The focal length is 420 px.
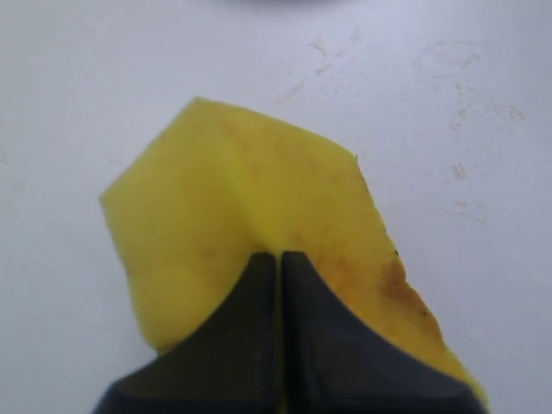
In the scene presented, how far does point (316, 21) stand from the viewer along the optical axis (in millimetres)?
283

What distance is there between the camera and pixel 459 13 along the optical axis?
27.1 centimetres

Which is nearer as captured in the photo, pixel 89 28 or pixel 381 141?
pixel 381 141

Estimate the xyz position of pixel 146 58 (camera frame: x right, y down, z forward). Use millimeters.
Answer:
(-88, -89, 292)

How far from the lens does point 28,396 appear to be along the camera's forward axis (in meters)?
0.251

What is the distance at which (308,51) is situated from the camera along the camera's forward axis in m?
0.279

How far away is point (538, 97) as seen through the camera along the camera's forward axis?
0.830 ft

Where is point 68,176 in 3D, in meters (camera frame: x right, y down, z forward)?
(-0.135, -0.008, 0.280)

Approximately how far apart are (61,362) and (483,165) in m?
0.273

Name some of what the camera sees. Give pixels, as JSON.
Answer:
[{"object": "sponge", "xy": [234, 198]}]

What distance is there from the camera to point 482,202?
0.244 m

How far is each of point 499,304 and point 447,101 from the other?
0.394ft

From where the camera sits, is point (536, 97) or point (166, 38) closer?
point (536, 97)

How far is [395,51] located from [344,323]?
23.1 cm

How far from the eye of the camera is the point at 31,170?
0.934 ft

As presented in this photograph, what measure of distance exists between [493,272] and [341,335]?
195mm

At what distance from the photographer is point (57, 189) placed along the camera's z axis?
279mm

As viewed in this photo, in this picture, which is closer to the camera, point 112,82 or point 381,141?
point 381,141
